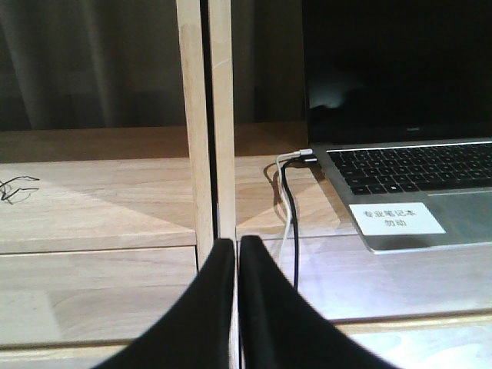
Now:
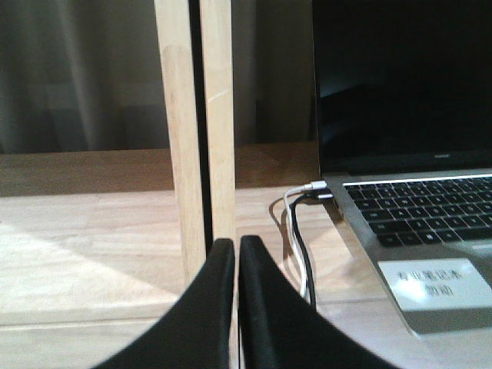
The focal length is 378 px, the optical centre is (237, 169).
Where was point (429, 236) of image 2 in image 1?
[393, 187]
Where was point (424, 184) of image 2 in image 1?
[395, 150]
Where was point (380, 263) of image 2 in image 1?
[350, 205]
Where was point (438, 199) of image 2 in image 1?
[405, 161]
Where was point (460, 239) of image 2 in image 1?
[418, 189]
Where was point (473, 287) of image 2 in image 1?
[423, 221]
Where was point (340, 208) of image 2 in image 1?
[322, 169]
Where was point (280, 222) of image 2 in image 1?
[272, 180]
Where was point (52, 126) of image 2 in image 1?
[73, 108]
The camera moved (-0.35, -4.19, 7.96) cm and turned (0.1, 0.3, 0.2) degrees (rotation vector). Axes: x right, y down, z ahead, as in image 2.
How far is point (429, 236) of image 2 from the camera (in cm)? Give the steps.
In image 1: (393, 187)
Lens distortion: small
Without the rotation = (393, 187) rotated by (-0.1, -0.3, -0.2) degrees = (391, 187)
Disparity in y = 187 - 236 = -49 px
Pixels from centre = 187 - 169 = 18 px
Depth = (focal length * move down - pixels from centre * move ahead) / disparity = (378 * (-4.19) - 18 * 7.96) / (-49) = (-1583.82 - 143.28) / (-49) = -1727.1 / (-49) = 35.2 cm
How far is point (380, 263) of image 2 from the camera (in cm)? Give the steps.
In image 1: (350, 205)
Lens distortion: small
Without the rotation = (350, 205) rotated by (-0.1, -0.3, -0.2) degrees = (348, 205)
Disparity in y = 205 - 263 = -58 px
Pixels from centre = 205 - 169 = 36 px
Depth = (focal length * move down - pixels from centre * move ahead) / disparity = (378 * (-4.19) - 36 * 7.96) / (-58) = (-1583.82 - 286.56) / (-58) = -1870.38 / (-58) = 32.2 cm
